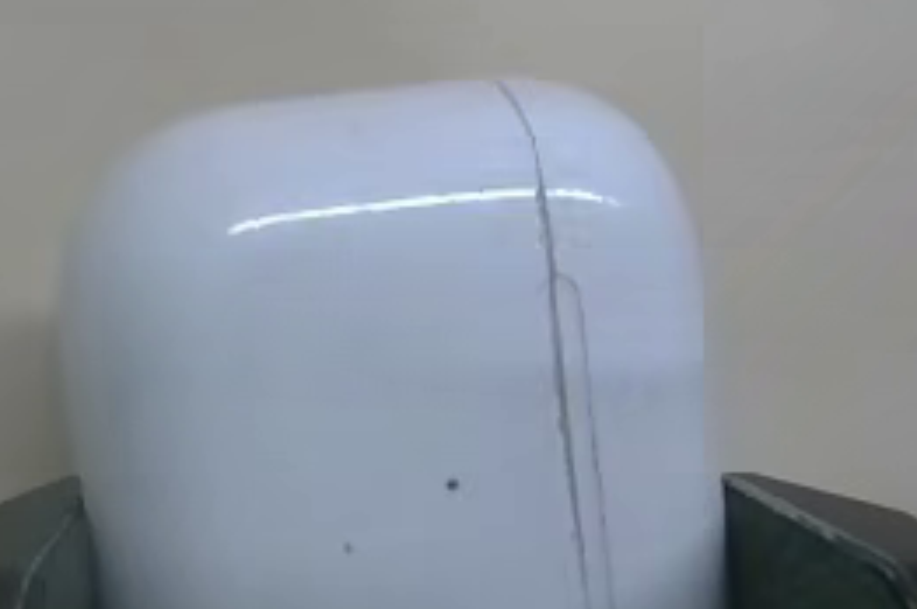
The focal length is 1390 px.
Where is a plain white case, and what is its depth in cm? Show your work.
Location: (383, 456)
Edge pixels: (85, 503), (709, 441)
Span in the image = sqrt((709 - 85)**2 + (503 - 441)**2) = 627 px
True span ~ 4.1 cm
Distance from the camera = focal length * true span / span in the image = 1390 * 4.1 / 627 = 9.1 cm
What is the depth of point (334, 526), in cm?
8.9
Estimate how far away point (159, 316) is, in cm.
8.9
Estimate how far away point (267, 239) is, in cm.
8.9
